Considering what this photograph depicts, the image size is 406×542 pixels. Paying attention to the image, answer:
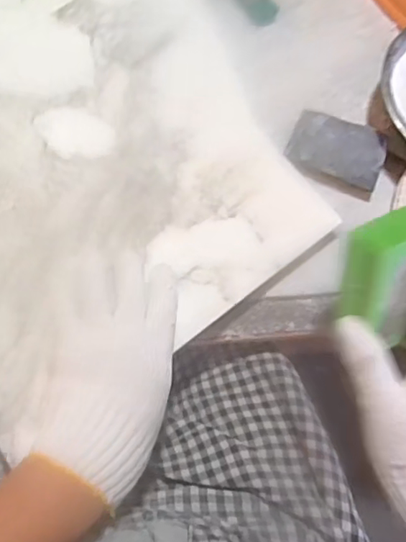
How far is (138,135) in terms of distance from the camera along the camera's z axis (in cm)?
44.4

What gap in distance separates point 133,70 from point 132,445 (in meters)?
0.302

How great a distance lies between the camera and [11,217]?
0.415m

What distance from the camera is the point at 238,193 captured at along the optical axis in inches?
17.30

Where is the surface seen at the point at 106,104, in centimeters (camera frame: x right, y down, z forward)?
(-8.2, -14.1, 44.8)

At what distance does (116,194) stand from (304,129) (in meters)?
0.169

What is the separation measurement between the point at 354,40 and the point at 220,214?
0.234 metres

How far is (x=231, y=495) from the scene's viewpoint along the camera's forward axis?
43.1 centimetres

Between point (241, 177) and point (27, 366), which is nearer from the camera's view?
point (27, 366)

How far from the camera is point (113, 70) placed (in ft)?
1.499

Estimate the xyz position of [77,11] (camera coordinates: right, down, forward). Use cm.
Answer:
(-11.4, -23.3, 47.1)

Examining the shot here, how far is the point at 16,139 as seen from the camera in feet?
1.413

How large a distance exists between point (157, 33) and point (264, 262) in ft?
0.739

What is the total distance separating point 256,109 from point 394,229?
0.612ft

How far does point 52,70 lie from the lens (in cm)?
45.2

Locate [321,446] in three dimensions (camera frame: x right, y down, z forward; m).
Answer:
(0.088, 0.131, 0.436)

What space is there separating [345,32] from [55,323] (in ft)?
1.263

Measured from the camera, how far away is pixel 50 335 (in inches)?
15.16

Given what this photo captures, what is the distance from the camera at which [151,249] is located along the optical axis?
0.417 m
